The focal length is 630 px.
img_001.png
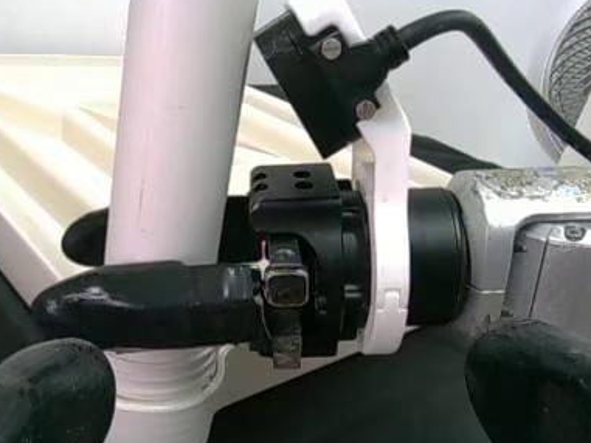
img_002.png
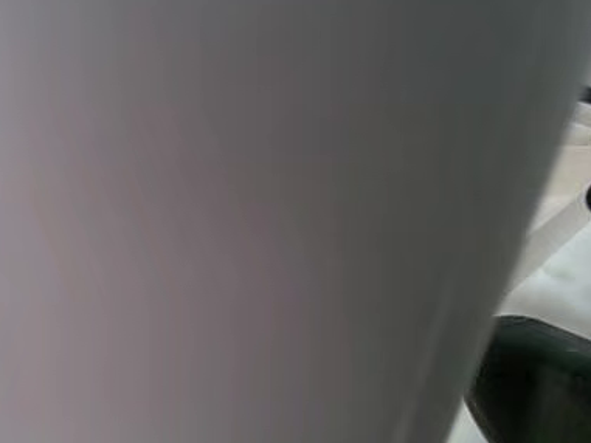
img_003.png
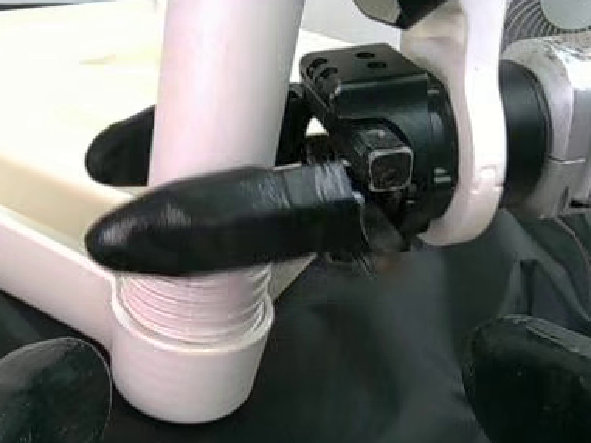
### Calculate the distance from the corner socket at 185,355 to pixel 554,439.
11.9 centimeters

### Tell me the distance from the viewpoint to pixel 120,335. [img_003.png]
18.6 centimeters

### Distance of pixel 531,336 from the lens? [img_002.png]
8.2 centimeters

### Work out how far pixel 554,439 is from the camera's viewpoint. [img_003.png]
7.8 centimeters

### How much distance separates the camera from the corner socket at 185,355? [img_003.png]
17.8 centimeters

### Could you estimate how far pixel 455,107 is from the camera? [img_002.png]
5.1 centimeters

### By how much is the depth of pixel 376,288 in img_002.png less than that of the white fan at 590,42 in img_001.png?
51.6 centimeters

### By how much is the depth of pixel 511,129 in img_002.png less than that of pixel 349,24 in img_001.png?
10.4 centimeters

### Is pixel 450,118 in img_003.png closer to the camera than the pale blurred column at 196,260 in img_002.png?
no

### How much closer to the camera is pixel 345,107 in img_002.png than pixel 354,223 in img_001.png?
14.5 centimeters

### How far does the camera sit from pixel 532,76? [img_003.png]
19.7 centimeters

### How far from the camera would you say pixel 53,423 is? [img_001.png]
7.4 centimeters

